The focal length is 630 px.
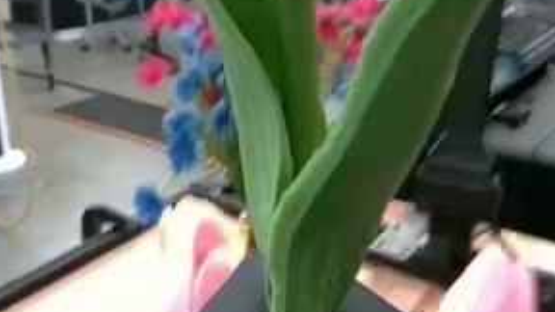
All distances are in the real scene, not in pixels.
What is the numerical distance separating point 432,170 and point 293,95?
2.044ft

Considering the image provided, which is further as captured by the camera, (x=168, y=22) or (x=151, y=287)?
(x=151, y=287)

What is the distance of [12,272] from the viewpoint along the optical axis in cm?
224.1

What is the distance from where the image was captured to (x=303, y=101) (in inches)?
3.31

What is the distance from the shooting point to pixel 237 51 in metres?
0.086

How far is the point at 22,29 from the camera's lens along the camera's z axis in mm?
4542

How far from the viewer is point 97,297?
69.1 centimetres

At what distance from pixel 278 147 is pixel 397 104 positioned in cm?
1.9

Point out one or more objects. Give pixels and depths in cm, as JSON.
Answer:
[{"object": "long green leaves", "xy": [378, 145], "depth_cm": 7.2}]

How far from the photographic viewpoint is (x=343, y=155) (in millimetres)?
72

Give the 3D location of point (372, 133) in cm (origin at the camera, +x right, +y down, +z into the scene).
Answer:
(1.1, -0.2, 7.1)

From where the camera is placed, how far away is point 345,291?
0.271ft

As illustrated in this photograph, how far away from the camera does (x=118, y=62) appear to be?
4972 mm

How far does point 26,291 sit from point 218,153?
1.021ft

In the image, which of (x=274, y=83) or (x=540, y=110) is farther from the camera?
(x=540, y=110)

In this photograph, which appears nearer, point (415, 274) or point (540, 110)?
point (415, 274)

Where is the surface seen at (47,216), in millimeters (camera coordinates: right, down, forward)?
(-1010, 265, 2657)

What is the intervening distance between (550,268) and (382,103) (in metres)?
0.784
